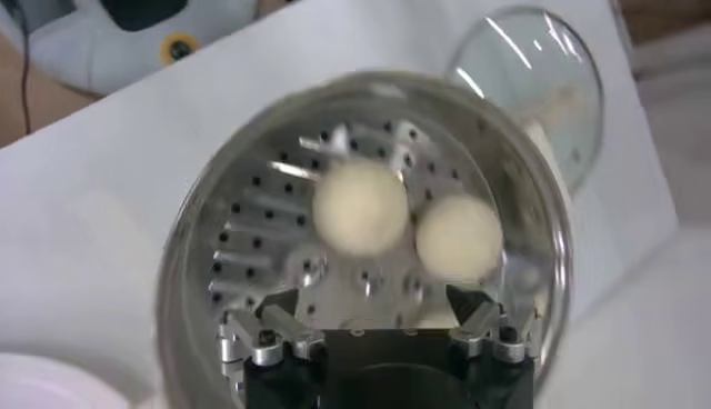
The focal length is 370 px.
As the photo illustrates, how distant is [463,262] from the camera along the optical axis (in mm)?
297

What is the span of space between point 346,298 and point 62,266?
11.50 inches

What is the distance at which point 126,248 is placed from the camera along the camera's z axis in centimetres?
38.0

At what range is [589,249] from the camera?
0.583m

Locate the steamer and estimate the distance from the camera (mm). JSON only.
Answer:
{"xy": [182, 278], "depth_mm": 258}

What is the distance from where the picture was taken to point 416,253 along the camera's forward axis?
1.064 feet

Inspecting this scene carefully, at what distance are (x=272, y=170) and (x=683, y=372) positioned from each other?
55.9 cm

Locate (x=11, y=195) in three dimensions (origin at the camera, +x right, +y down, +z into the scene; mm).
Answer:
(-333, -16, 348)

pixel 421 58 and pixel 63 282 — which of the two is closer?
pixel 63 282

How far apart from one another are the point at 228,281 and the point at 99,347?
0.714 ft

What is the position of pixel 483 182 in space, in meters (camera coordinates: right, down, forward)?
(0.114, -0.026, 0.332)

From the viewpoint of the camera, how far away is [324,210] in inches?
10.44

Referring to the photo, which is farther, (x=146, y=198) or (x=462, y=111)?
(x=146, y=198)

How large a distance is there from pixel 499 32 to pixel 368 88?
368mm

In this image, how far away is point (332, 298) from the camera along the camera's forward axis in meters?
0.305

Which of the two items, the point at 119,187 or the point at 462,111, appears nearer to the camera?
the point at 462,111

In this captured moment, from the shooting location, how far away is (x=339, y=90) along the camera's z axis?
0.222 m

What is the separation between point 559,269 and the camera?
29.4 cm
